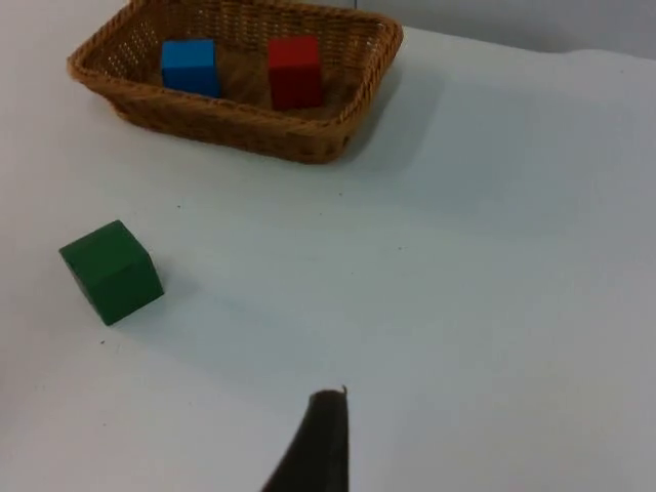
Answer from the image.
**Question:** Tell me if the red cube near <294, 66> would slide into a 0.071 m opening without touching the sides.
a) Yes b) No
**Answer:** a)

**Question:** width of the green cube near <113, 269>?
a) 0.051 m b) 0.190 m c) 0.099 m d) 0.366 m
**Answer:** a)

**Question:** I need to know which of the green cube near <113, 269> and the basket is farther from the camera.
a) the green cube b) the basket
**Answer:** b)

